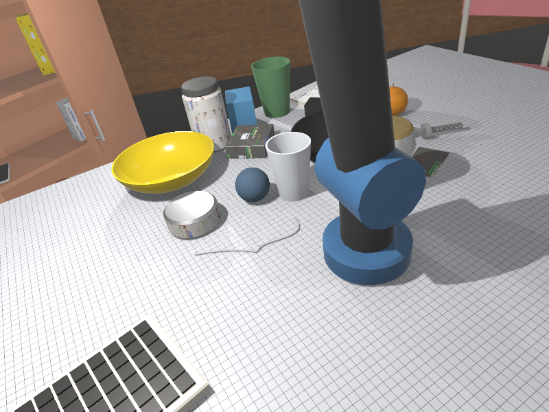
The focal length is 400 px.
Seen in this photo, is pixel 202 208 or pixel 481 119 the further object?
pixel 481 119

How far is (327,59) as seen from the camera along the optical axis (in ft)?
1.126

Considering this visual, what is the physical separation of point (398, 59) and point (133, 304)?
95.0cm

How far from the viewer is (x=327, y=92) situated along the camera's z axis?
0.368 meters

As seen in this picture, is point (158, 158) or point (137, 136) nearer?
point (158, 158)

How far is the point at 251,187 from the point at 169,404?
0.330 m

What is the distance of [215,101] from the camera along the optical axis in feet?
2.485

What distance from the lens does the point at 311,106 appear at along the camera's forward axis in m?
0.806

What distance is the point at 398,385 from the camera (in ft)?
1.277

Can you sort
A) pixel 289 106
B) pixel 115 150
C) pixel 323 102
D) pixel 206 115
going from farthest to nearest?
pixel 115 150 → pixel 289 106 → pixel 206 115 → pixel 323 102

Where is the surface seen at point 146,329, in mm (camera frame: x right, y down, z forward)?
(-148, 143, 462)

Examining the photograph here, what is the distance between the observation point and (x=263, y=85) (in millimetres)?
859

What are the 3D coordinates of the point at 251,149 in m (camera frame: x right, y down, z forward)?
(-0.044, -0.108, 0.763)

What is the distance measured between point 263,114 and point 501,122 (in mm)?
492

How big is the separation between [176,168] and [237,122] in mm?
167

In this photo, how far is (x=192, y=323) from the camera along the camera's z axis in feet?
1.578

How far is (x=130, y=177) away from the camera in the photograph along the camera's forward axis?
2.435ft

